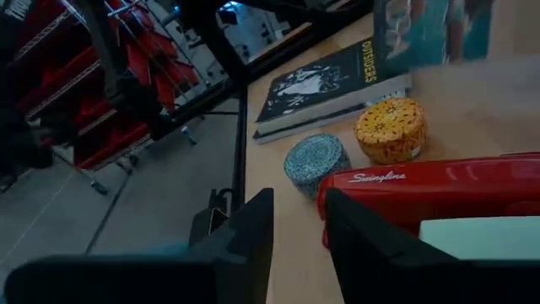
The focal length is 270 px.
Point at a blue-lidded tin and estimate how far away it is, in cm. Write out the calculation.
Location: (317, 157)
Edges: (292, 183), (339, 141)
Apparent size = sqrt((339 - 292)^2 + (183 - 141)^2) = 63 px
True size ≈ 5.9 cm
Distance from the camera = focal length * true size / apparent size = 270 * 5.9 / 63 = 25.3 cm
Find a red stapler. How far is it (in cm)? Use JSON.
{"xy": [415, 192], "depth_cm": 16.3}
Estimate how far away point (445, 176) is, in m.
0.161
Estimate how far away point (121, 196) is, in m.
2.453
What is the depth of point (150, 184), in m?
2.306
